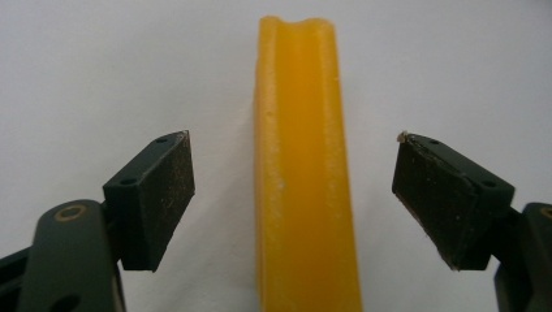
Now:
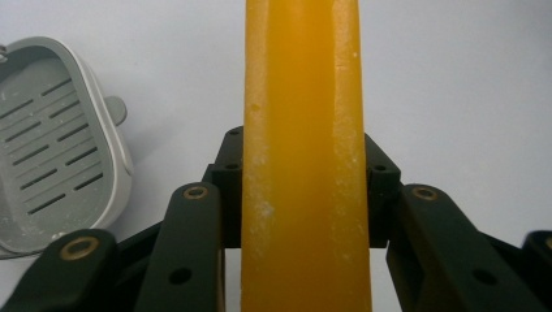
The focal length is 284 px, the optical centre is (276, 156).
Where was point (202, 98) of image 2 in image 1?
[19, 77]
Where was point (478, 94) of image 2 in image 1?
[425, 27]
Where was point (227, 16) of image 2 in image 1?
out of view
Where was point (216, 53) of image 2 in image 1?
[41, 13]
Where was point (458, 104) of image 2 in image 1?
[398, 44]
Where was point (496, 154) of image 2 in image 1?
[455, 105]
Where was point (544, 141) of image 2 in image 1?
[521, 80]
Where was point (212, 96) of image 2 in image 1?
[36, 73]
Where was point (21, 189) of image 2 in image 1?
out of view
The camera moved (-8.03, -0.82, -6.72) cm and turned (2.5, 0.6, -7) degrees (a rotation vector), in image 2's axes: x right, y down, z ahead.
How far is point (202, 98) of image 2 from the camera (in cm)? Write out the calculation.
Match in image 1: (19, 77)
Lens distortion: small
Without the rotation = (19, 77) rotated by (-2.5, -0.6, 7) degrees = (28, 59)
Disparity in x = 28 − 202 = -174 px
Pixels from centre = 28 − 276 = -248 px
Depth = (focal length × move right − pixels from centre × move ahead) ÷ disparity = (284 × (-8.03) − (-248) × (-6.72)) ÷ (-174) = (-2280.52 − 1666.56) ÷ (-174) = -3947.08 ÷ (-174) = 22.7 cm
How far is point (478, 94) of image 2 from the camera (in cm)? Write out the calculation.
Match in image 1: (425, 27)
Lens distortion: small
Without the rotation = (425, 27) rotated by (-2.5, -0.6, 7) degrees = (432, 61)
Disparity in x = 432 − 478 = -46 px
Pixels from centre = 432 − 276 = 156 px
Depth = (focal length × move right − pixels from centre × move ahead) ÷ disparity = (284 × (-8.03) − 156 × (-6.72)) ÷ (-46) = (-2280.52 − (-1048.32)) ÷ (-46) = -1232.2 ÷ (-46) = 26.8 cm
